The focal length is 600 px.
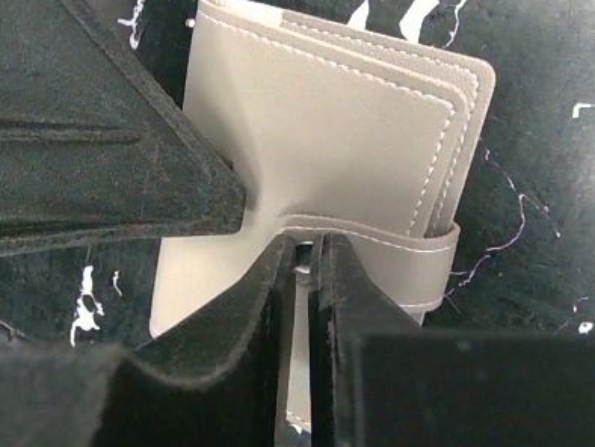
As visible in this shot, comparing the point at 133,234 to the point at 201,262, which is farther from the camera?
the point at 201,262

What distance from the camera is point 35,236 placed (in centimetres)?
12.6

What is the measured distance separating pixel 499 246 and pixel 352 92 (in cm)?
5.7

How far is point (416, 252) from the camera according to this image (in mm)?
145

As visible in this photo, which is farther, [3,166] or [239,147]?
[239,147]

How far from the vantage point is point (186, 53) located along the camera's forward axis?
171 millimetres

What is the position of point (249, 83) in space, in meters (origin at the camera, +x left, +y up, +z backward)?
(0.012, 0.035, -0.148)

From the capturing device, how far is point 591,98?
0.134m

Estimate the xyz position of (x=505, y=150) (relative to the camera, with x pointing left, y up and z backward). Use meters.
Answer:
(-0.052, 0.018, -0.146)

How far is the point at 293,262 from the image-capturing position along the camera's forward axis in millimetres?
141

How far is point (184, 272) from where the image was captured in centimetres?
17.7

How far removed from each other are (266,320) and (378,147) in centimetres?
6.2

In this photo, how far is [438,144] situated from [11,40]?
0.092m

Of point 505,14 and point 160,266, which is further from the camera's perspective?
point 160,266

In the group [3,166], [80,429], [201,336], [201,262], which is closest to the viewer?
[80,429]

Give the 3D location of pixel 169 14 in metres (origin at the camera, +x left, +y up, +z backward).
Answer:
(0.037, 0.060, -0.169)

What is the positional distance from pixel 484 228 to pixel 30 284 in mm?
165

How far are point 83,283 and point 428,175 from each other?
13.5 cm

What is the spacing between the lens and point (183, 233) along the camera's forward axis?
14.4 cm

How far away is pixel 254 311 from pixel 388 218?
2.44 inches

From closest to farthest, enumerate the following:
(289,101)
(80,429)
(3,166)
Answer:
(80,429) < (3,166) < (289,101)

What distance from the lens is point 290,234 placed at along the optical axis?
0.502ft

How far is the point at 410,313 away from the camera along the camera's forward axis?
0.156m
